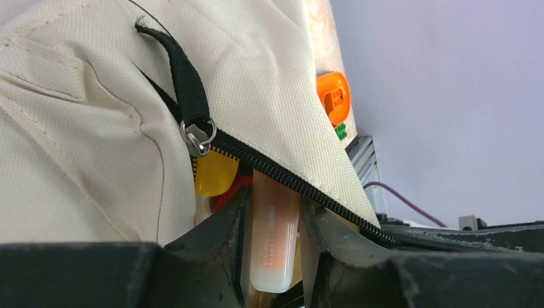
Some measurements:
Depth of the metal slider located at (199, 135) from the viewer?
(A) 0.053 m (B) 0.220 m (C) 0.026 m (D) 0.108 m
D
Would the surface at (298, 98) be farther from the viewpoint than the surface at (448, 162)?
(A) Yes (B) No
B
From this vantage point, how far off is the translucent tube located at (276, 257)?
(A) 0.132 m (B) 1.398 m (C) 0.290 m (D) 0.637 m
A
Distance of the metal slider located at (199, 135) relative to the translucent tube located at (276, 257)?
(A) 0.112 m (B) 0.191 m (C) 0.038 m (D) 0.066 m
D
